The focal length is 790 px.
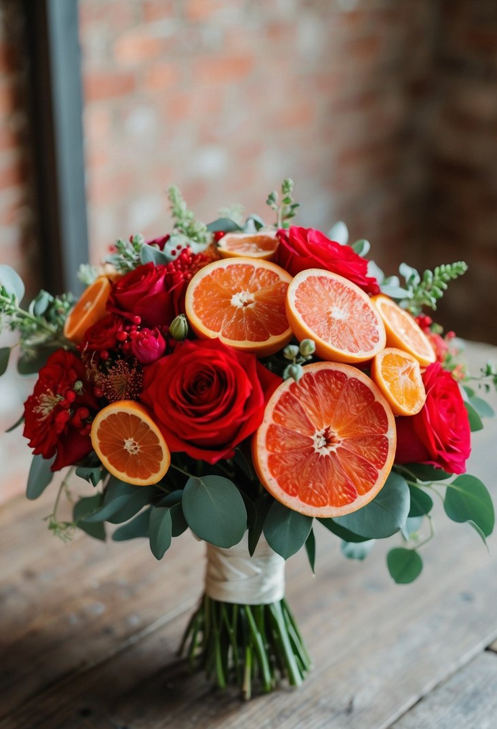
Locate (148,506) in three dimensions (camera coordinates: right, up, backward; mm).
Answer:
(-115, -163, -903)

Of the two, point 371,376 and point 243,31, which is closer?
point 371,376

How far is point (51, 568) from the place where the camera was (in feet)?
3.38

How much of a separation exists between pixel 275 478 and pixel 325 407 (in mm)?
74

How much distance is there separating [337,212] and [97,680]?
70.9 inches

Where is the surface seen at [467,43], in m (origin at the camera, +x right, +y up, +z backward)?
(0.66, 0.96, -2.42)

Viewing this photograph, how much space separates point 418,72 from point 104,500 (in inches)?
83.7

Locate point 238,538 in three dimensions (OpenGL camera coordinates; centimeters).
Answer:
(-1, -15, -66)

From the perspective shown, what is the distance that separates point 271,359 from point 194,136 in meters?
1.36

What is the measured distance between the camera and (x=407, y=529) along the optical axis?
843 millimetres

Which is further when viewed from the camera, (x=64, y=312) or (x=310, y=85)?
(x=310, y=85)

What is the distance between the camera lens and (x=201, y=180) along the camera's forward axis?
2.02 meters

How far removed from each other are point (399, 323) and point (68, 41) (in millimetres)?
1110

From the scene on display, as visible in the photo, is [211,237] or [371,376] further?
[211,237]

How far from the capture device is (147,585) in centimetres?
101

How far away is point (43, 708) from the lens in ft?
2.73

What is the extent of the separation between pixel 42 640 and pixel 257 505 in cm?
37

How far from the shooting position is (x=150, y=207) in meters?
1.95

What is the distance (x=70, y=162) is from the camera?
65.8 inches

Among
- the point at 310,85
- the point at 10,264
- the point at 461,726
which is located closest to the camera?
the point at 461,726

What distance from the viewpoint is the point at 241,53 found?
197cm

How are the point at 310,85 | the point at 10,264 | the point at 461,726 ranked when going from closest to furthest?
1. the point at 461,726
2. the point at 10,264
3. the point at 310,85

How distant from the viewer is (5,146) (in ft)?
5.33
